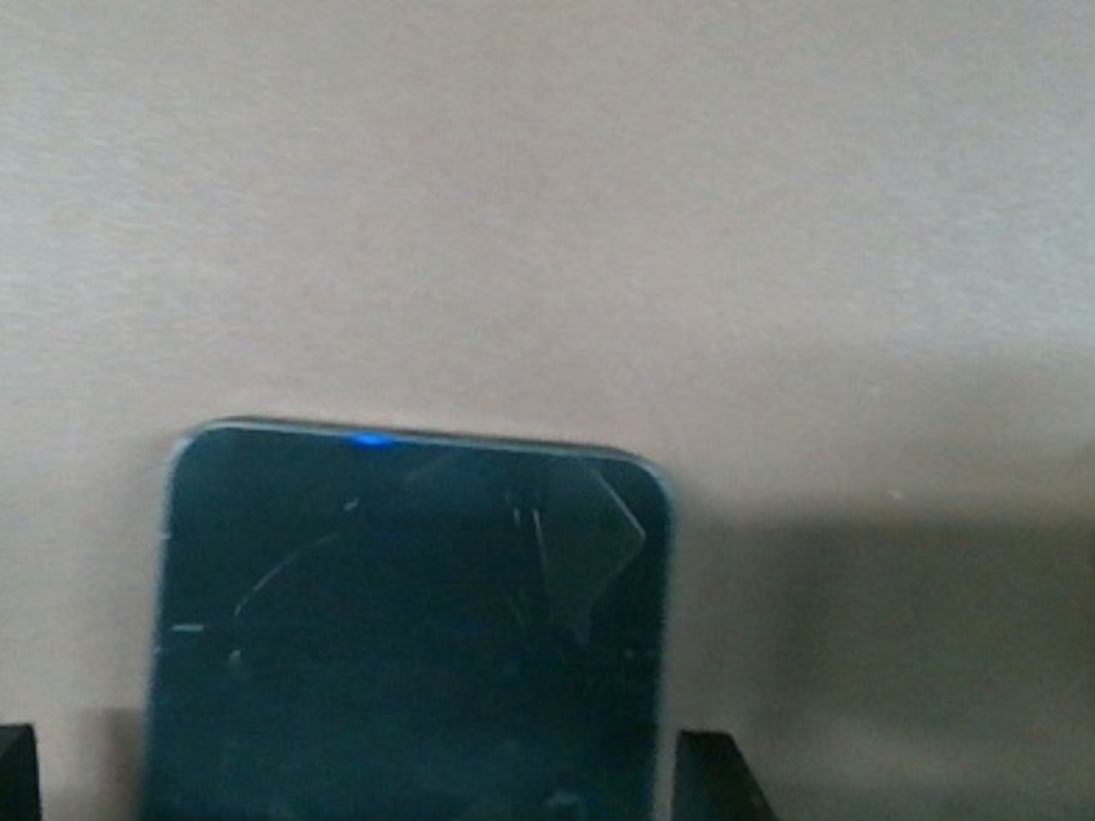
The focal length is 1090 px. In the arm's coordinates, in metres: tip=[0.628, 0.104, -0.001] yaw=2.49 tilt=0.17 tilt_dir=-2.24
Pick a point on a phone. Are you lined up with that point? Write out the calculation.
Phone: pixel (398, 710)
Going straight down, the gripper lands at: (366, 757)
Error right in the picture ~ 0.005 m
Error up in the picture ~ 0.009 m
Picture right, in the arm's axes = (cos(yaw), sin(yaw)) = (cos(2.49), sin(2.49)) = (-0.795, 0.606)
Picture up, in the arm's axes = (-sin(yaw), cos(yaw)) = (-0.606, -0.795)
Move = error right * picture right + error up * picture up = 0.005 * (-0.795, 0.606) + 0.009 * (-0.606, -0.795) = (-0.009, -0.004) m
New position = tip + move = (0.628, 0.104) + (-0.009, -0.004) = (0.619, 0.100) m
Distance to move = sqrt((-0.009)**2 + (-0.004)**2) = 0.010 m
Lined up (within 0.02 m)? 0.010 < 0.02, so yes
